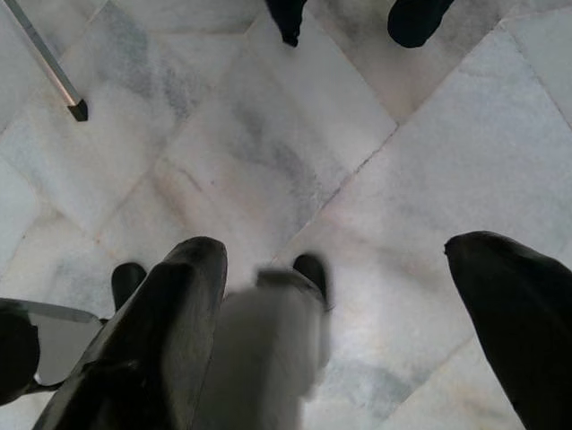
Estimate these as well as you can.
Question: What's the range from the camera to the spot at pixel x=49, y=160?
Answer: Approximately 68.0 cm.

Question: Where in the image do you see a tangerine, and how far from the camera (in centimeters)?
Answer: No tangerine in view.

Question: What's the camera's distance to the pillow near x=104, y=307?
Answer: Not in the image.

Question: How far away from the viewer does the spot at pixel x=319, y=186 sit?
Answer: Approximately 62.5 cm.

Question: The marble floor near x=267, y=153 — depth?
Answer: Approximately 63.5 cm.

